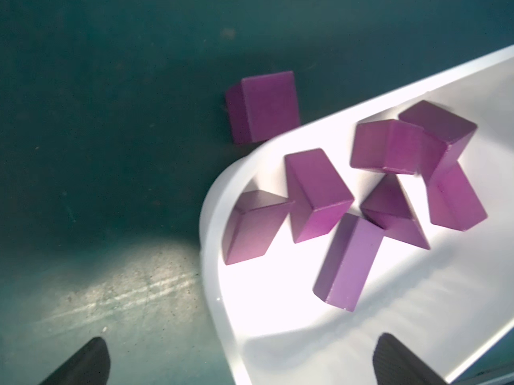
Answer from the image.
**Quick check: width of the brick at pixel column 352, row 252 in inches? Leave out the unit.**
1.2

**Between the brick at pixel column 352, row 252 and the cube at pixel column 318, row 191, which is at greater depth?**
brick

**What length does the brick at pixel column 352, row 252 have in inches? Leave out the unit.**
2.3

